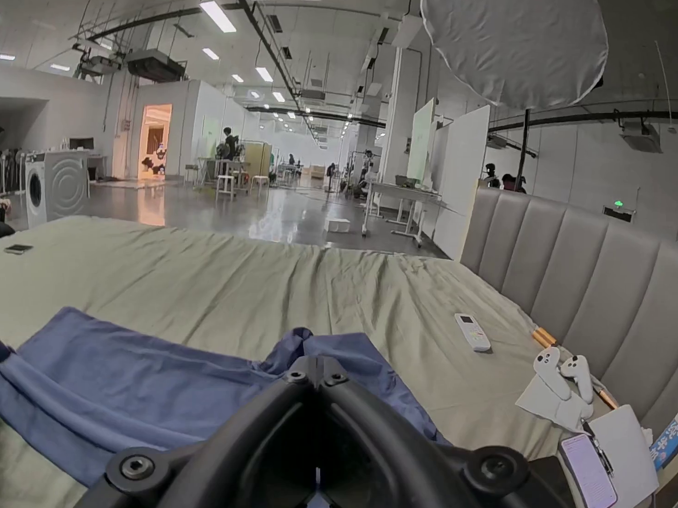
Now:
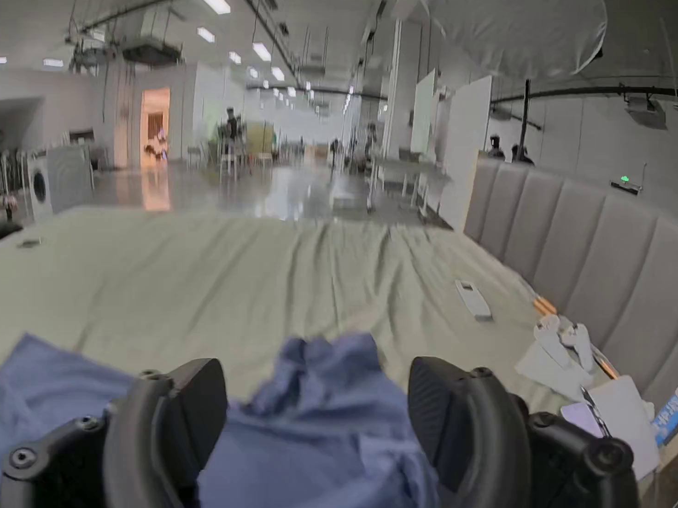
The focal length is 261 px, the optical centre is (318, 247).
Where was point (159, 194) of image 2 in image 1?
[154, 208]
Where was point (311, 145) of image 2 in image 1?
[308, 168]
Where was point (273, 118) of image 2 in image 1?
[271, 140]
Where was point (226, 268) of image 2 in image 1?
[219, 292]
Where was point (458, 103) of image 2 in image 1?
[456, 131]
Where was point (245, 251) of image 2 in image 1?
[239, 275]
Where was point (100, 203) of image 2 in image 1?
[95, 212]
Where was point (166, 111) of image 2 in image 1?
[167, 126]
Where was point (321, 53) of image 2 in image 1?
[322, 78]
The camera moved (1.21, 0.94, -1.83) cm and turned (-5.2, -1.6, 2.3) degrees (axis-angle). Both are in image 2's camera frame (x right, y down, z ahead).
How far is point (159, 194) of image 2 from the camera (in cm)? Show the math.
Match in image 1: (154, 208)
Lens distortion: too large to triangulate
Depth ~ 360.7 cm
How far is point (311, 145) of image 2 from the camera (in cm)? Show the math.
Match in image 1: (308, 168)
Lens distortion: small
With the camera's turn undone = (308, 168) rotated by (5.2, 1.6, -2.3) degrees = (311, 142)
Parallax in y = 142 - 145 = -3 px, too small to triangulate
Depth ~ 675.1 cm
